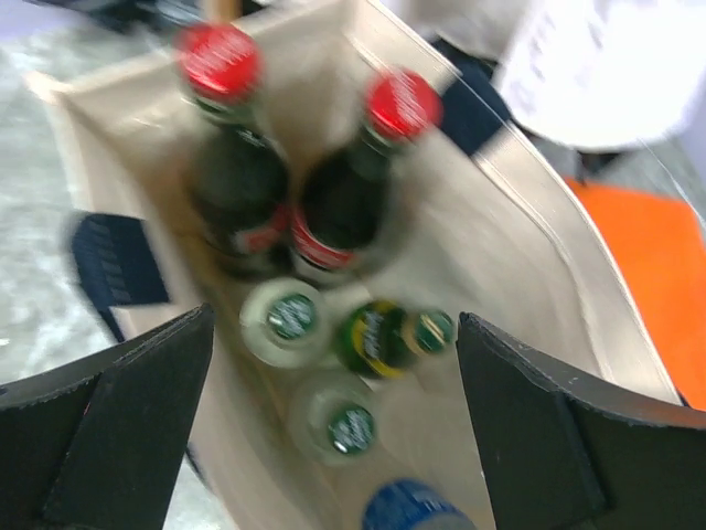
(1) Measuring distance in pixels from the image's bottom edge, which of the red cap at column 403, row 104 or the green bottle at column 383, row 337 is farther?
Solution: the red cap
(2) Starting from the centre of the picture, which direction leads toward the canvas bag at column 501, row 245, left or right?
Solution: right
